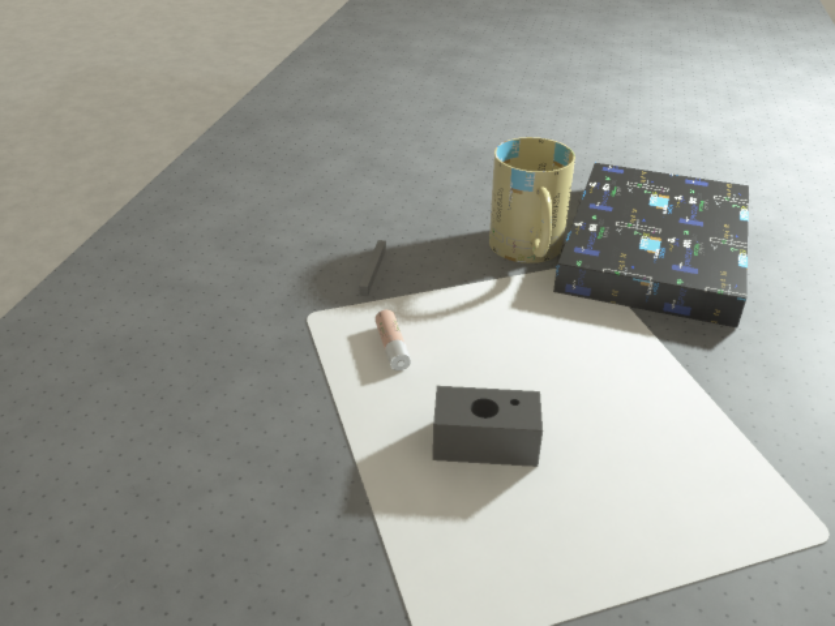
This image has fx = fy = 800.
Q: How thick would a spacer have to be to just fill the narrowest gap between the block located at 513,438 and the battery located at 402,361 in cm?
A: around 6.4 cm
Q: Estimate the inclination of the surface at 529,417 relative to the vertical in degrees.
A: around 90 degrees
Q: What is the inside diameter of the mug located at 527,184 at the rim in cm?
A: around 7.6 cm
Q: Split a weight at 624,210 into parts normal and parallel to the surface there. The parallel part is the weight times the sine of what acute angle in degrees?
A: around 0 degrees
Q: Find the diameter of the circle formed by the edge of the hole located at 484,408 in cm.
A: around 2.1 cm
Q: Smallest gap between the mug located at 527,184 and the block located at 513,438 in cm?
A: around 19.7 cm
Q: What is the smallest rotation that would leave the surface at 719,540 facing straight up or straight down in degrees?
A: around 0 degrees
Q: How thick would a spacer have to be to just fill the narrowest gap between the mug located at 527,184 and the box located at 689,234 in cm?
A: around 0.6 cm
